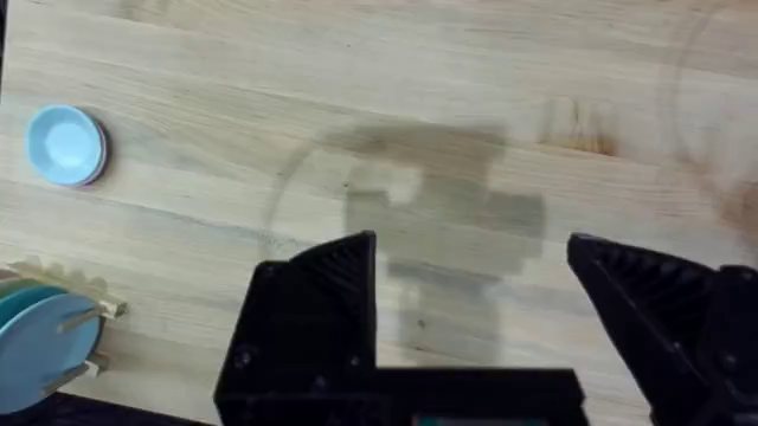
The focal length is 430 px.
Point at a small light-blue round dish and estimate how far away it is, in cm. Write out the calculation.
Location: (66, 147)
Edge pixels: (66, 105), (66, 185)
Span in pixels = 185 - 105 = 80 px
True span ≈ 8.2 cm
Distance from the camera = focal length × true span / span in pixels = 430 × 8.2 / 80 = 44.1 cm
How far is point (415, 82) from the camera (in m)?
0.42
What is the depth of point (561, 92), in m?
0.41
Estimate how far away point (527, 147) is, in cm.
42.2
